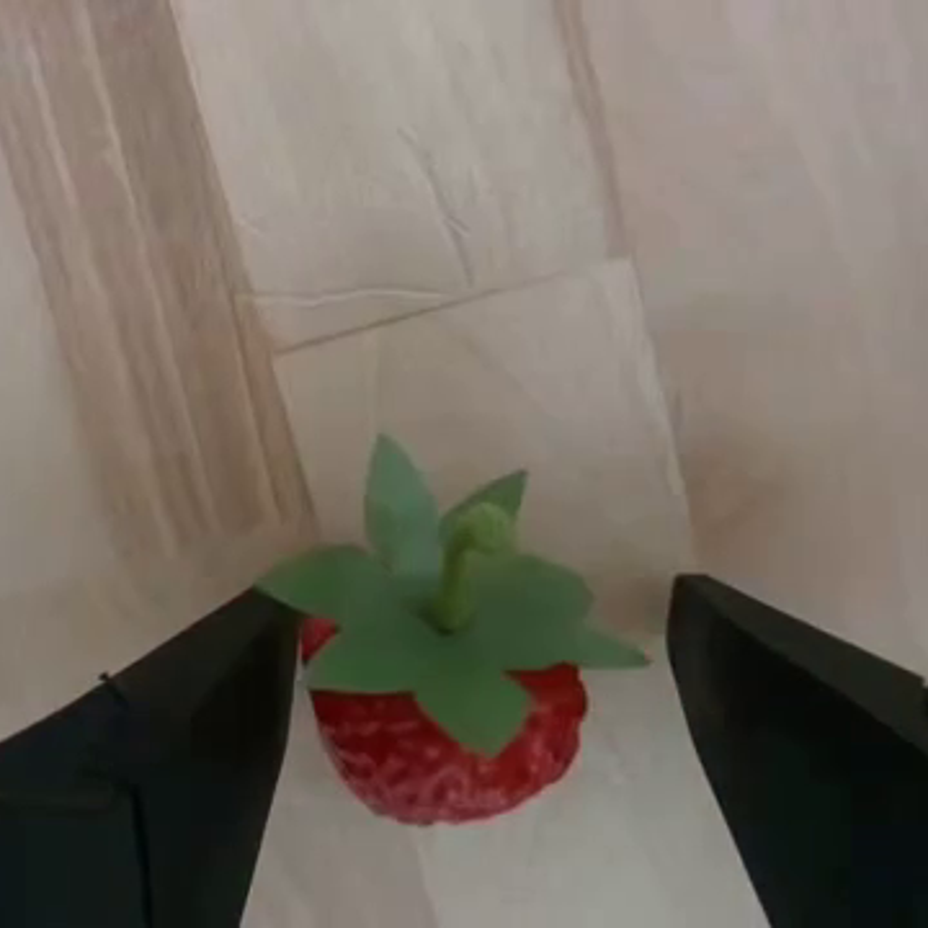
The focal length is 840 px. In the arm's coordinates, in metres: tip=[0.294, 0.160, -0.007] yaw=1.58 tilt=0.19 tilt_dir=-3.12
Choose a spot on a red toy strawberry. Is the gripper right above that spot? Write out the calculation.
Red toy strawberry: pixel (452, 643)
Going straight down, the gripper lands at: (481, 609)
Gap right in the image ≈ -0.005 m
Gap up in the image ≈ 0.003 m
Image right, in the arm's axes = (cos(yaw), sin(yaw)) = (cos(1.58), sin(1.58)) = (-0.009, 1.000)
Image up, in the arm's axes = (-sin(yaw), cos(yaw)) = (-1.000, -0.009)
Move = gap right × image right + gap up × image up = -0.005 × (-0.009, 1.000) + 0.003 × (-1.000, -0.009) = (-0.003, -0.005) m
Goal = tip + move = (0.294, 0.160) + (-0.003, -0.005) = (0.291, 0.155) m
Distance to move = √((-0.003)² + (-0.005)²) = 0.006 m
Lined up (within 0.02 m)? 0.006 < 0.02, so yes
